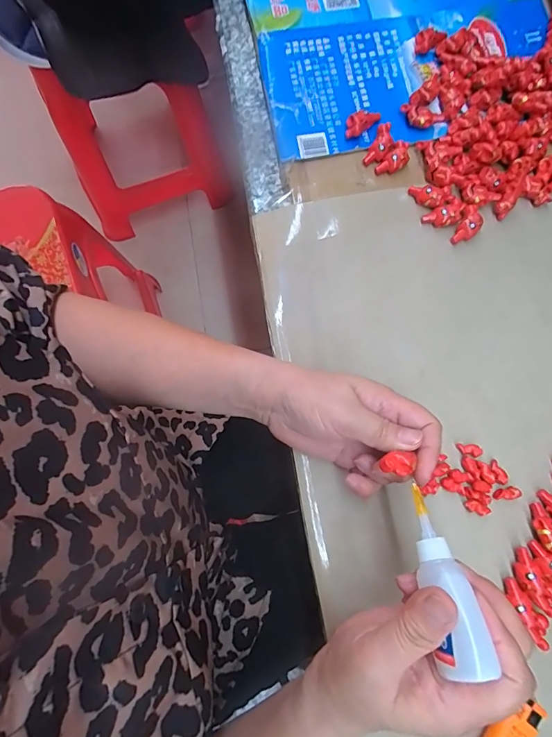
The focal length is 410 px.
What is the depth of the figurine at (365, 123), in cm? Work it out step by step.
Opposite edges: (346, 137), (379, 113)
Physical size ≈ 3.7 cm
Apparent size = √((379 - 346)² + (137 - 113)²) = 41 px
Distance from the camera = focal length × physical size / apparent size = 410 × 3.7 / 41 = 37.0 cm
